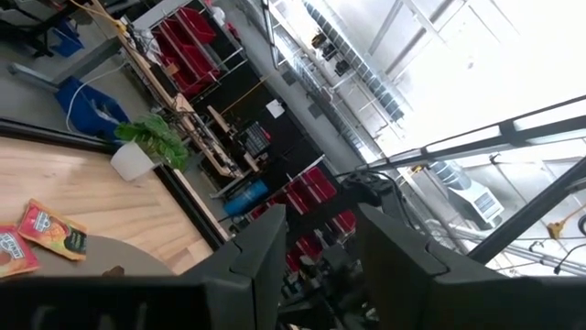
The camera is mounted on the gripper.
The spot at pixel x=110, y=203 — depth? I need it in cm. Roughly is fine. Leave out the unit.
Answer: 49
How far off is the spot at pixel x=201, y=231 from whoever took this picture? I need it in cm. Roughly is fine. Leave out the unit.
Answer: 75
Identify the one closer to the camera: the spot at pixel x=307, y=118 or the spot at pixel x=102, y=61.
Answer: spot at pixel x=102, y=61
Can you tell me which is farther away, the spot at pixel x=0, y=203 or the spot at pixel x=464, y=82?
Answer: spot at pixel x=464, y=82
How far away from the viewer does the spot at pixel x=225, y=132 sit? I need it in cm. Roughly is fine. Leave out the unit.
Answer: 423
